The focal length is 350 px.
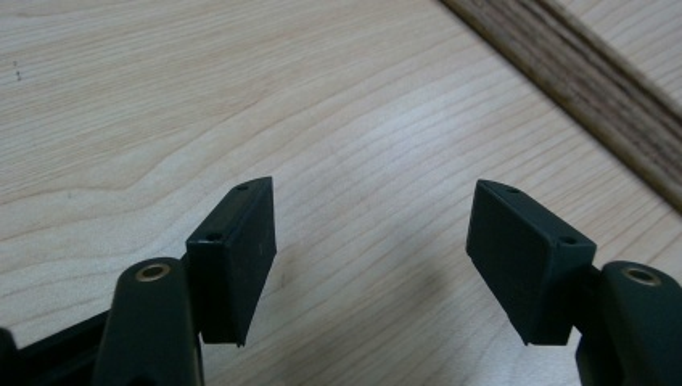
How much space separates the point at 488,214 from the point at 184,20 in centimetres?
15.8

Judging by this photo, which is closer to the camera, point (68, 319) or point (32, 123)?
point (68, 319)

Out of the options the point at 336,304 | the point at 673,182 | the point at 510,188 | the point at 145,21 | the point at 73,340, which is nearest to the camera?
the point at 73,340

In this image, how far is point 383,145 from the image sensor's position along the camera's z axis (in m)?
0.137

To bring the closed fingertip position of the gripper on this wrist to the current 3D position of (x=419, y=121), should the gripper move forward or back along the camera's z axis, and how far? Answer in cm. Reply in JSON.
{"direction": "forward", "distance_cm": 2.9}

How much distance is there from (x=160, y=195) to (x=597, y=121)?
0.567 ft

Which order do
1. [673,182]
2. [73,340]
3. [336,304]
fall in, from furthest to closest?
[673,182]
[336,304]
[73,340]

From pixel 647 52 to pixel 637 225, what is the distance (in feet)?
0.318

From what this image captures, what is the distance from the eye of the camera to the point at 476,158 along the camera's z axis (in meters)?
0.137

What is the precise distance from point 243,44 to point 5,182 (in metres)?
0.104

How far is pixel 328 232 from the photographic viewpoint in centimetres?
12.1

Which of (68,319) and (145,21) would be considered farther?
(145,21)

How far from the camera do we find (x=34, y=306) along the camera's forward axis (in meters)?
0.106

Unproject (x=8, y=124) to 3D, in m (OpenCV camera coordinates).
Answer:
(-0.127, -0.026, 0.133)

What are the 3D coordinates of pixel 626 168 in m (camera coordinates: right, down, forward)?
(0.114, -0.010, 0.138)

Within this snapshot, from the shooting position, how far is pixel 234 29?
0.526 feet

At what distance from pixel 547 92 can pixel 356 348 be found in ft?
0.437

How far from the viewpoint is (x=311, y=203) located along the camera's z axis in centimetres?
12.5

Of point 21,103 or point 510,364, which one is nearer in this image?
point 510,364

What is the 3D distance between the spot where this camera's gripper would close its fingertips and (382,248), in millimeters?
14

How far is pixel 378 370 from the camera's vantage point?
0.103m

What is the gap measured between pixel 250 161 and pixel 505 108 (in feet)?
0.355

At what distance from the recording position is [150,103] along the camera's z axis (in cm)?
14.0

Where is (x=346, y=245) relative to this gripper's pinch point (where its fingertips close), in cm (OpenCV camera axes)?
(-0.8, 1.0, 0.6)

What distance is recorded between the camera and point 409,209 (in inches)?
4.96

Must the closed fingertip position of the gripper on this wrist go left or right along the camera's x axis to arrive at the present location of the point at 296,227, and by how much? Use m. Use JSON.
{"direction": "left", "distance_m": 0.025}

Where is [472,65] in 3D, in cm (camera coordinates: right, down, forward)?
(5.9, -5.8, 15.8)
